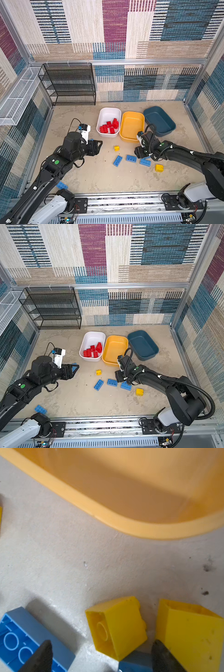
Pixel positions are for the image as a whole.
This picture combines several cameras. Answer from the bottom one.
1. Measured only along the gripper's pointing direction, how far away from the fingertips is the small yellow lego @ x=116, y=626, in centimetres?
1.3 centimetres
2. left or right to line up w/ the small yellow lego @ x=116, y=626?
right
